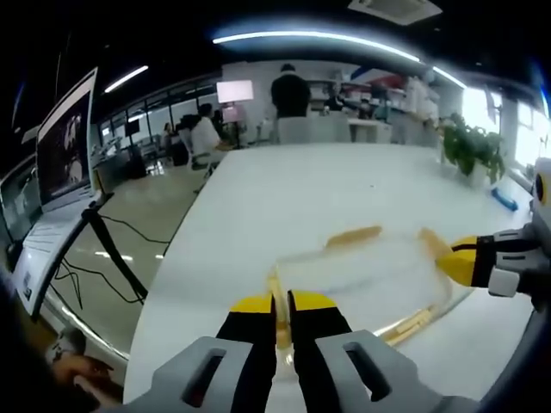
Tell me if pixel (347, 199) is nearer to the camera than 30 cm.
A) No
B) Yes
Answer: A
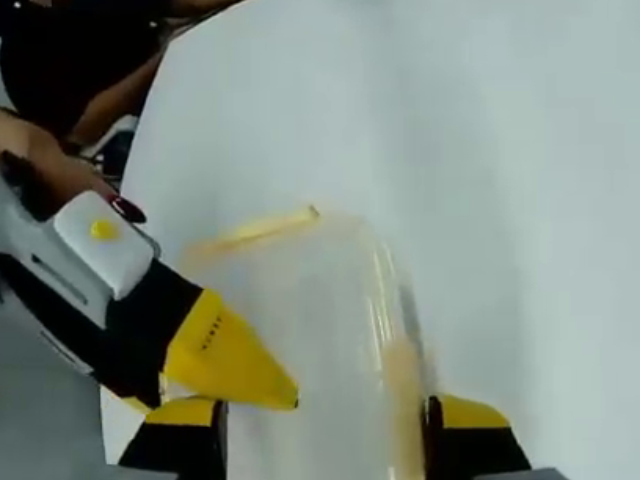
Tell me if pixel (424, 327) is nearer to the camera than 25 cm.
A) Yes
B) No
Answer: A
